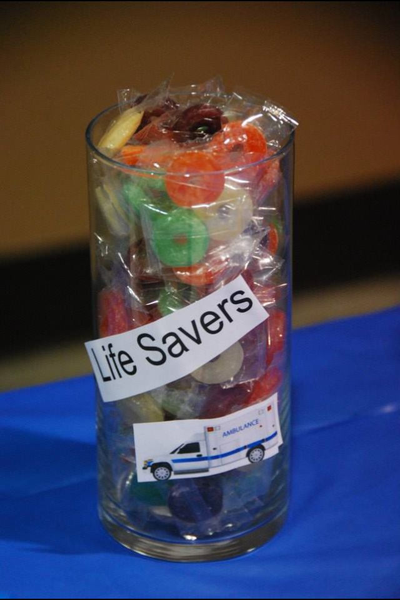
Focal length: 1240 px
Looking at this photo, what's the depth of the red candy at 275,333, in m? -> 0.50m
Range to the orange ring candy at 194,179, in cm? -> 46cm
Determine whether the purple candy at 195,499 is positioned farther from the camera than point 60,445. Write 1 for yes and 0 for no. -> 0
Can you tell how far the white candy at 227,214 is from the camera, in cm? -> 46cm
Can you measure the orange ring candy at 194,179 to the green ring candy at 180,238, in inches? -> 1in
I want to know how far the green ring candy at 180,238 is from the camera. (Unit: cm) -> 46cm
